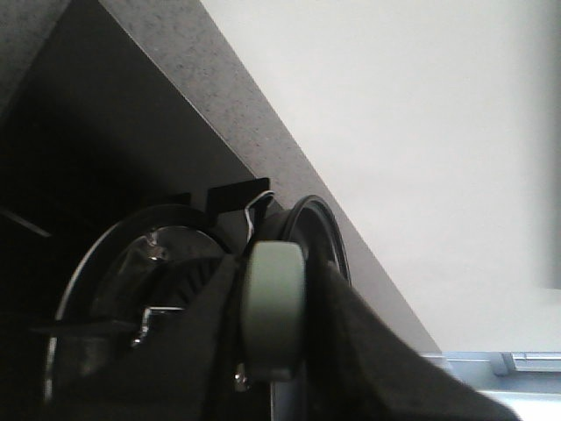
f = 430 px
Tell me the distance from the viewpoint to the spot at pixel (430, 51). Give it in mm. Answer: 374mm
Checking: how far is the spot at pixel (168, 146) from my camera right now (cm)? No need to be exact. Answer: 30cm
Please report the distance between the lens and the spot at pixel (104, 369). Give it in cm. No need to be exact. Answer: 6cm
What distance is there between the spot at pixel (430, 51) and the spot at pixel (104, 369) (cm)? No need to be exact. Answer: 38cm
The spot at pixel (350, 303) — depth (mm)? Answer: 92mm
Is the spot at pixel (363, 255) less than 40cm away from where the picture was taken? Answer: no
